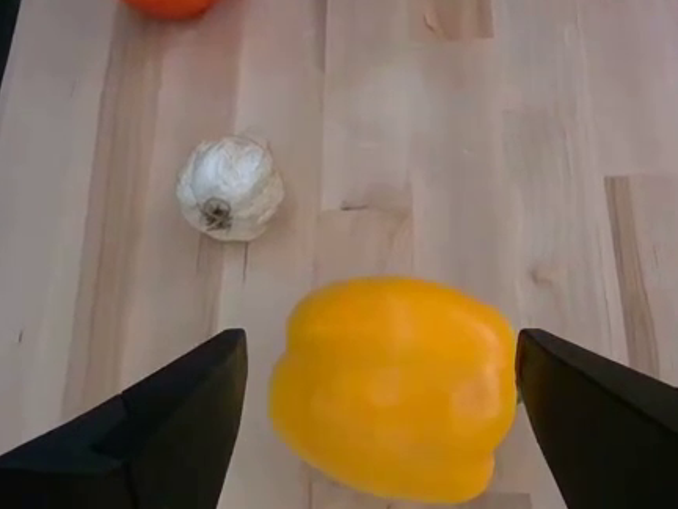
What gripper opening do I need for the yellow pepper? Best guess: 7.6 cm.
